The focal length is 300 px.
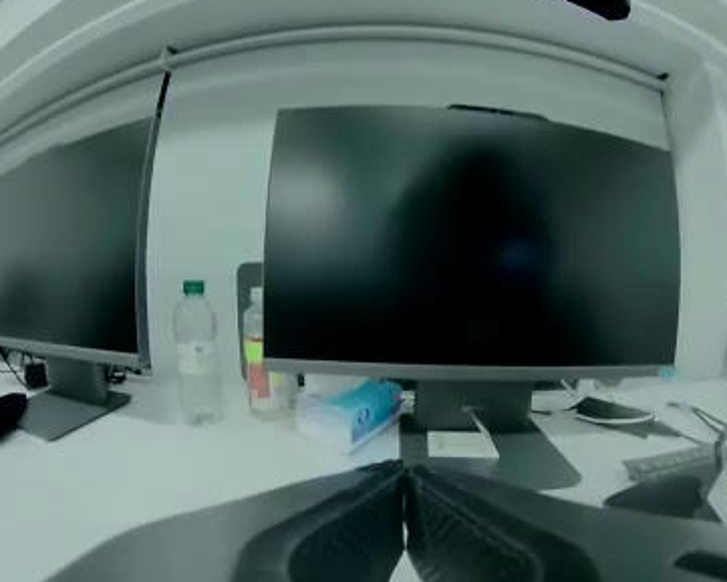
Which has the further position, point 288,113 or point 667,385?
point 667,385

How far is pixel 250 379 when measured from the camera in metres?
0.44

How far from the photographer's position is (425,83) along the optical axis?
0.79 metres

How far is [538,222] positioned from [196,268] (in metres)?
0.89

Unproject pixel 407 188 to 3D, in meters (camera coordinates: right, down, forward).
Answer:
(0.047, -0.113, 0.324)

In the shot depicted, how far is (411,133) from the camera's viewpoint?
1.068 feet

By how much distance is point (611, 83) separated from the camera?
2.354ft

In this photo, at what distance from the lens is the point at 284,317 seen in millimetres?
336

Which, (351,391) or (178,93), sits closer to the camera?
(351,391)

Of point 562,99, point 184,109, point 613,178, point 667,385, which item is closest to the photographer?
point 613,178

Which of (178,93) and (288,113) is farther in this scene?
(178,93)

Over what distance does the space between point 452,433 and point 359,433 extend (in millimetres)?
127

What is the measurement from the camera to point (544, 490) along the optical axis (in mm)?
241

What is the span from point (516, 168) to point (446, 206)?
0.317 ft

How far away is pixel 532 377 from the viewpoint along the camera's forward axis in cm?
29.7

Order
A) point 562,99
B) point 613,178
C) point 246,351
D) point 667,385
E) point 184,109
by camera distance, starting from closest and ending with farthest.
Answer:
point 613,178 → point 246,351 → point 667,385 → point 562,99 → point 184,109

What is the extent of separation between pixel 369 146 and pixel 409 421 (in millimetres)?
371

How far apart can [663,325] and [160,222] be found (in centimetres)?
121.2

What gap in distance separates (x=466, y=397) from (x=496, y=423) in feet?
0.20

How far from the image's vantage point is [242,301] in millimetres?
548

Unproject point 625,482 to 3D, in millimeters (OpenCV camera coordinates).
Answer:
(297, 216, 230)

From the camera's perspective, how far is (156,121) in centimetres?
33.5

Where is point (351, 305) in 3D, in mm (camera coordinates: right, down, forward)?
(-13, 15, 328)
